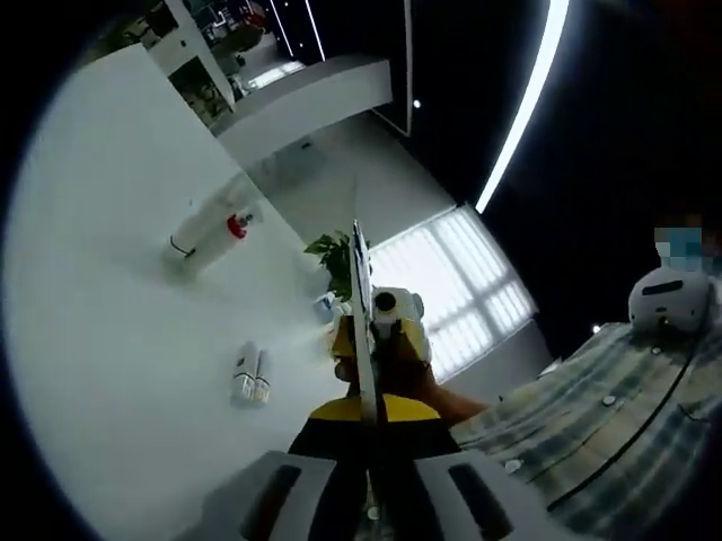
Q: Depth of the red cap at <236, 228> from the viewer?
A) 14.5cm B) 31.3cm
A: B
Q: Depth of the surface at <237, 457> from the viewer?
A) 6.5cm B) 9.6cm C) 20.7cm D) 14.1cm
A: C
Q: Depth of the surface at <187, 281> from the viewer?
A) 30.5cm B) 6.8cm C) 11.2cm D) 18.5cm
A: A
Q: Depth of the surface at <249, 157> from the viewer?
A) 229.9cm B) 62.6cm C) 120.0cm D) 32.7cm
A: A
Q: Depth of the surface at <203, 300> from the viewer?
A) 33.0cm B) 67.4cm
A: A
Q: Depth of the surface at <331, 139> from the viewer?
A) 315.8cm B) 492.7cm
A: A
